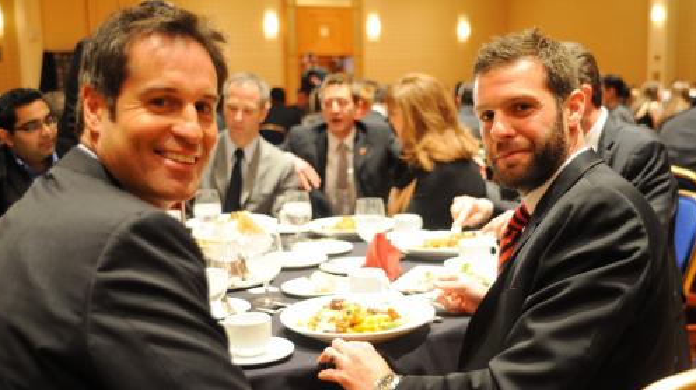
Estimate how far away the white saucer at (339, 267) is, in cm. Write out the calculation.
Endpoints: (319, 269), (364, 262)
Actual span: about 14.6 cm
Apparent span = sqrt((364 - 319)^2 + (269 - 262)^2) = 46 px
Focal length: about 750 px
Distance from the camera = focal length * actual span / apparent span = 750 * 14.6 / 46 = 238.0 cm
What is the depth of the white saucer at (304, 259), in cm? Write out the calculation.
Endpoints: (280, 258), (328, 258)
Actual span: about 16.0 cm
Apparent span = 328 - 280 = 48 px
Distance from the camera = focal length * actual span / apparent span = 750 * 16.0 / 48 = 250.0 cm
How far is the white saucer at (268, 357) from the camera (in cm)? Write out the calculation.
Endpoints: (240, 366), (292, 342)
Actual span: about 12.6 cm
Apparent span = sqrt((292 - 240)^2 + (366 - 342)^2) = 57 px
Distance from the camera = focal length * actual span / apparent span = 750 * 12.6 / 57 = 165.8 cm
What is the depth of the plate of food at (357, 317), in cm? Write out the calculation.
Endpoints: (280, 323), (434, 315)
Actual span: about 37.7 cm
Apparent span = sqrt((434 - 280)^2 + (323 - 315)^2) = 154 px
Distance from the camera = focal length * actual span / apparent span = 750 * 37.7 / 154 = 183.6 cm
